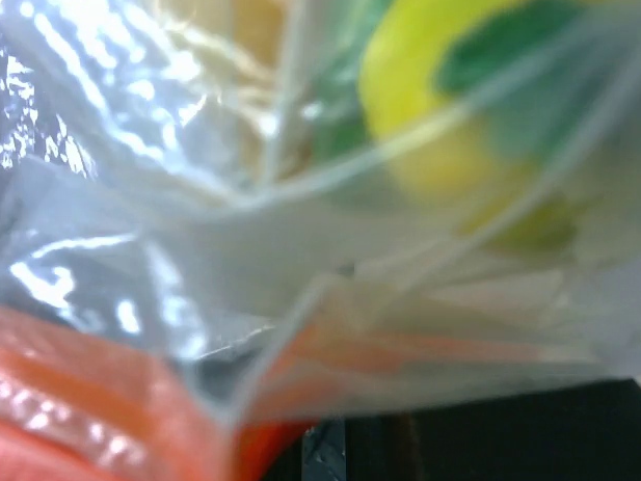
(1) Using depth, how far is the spot at (x=477, y=444) from the spot at (x=530, y=158)? A rough figure will do. Don't use digits.
Solution: One hundred fifty-eight millimetres
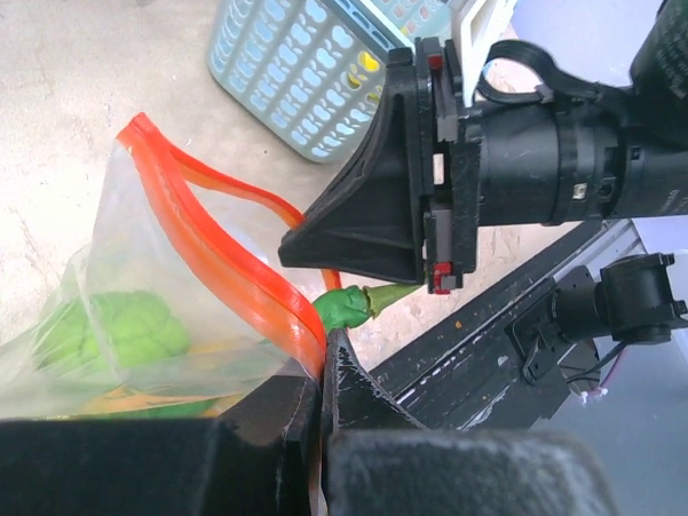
(2) Using depth, how far is the spot at (x=619, y=371) from the spot at (x=488, y=73)? A rough figure will do. Don't use digits.
Solution: Four hundred forty-eight millimetres
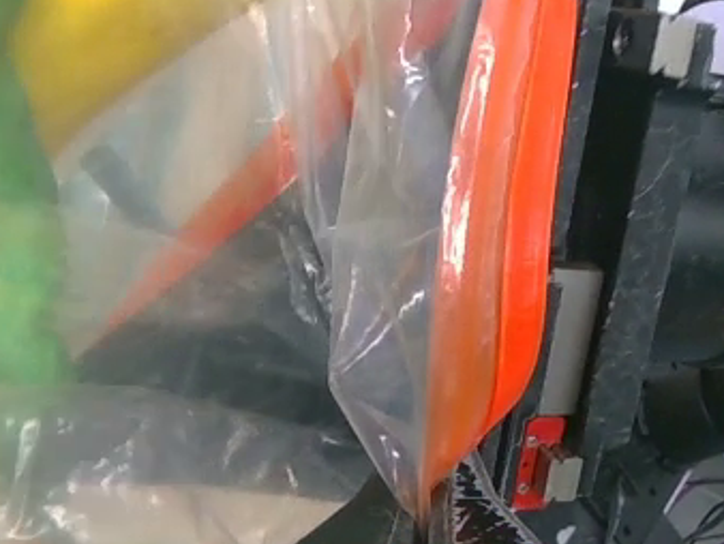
(3) Using depth, how far is the spot at (x=609, y=37) from the spot at (x=369, y=523)? A rough figure will do. Don't use digits.
Solution: Eighty-six millimetres
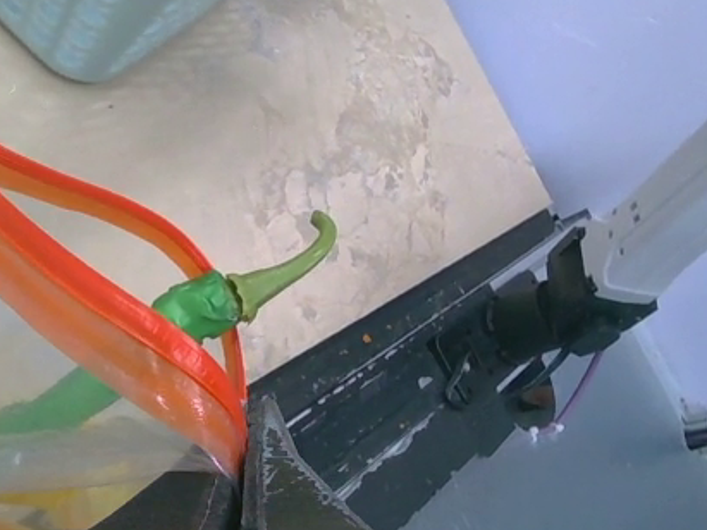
(4) Using depth, how far is the spot at (x=152, y=296) from the spot at (x=315, y=95)? A rough figure will do. Don't use digits.
Solution: Two hundred seventy-three millimetres
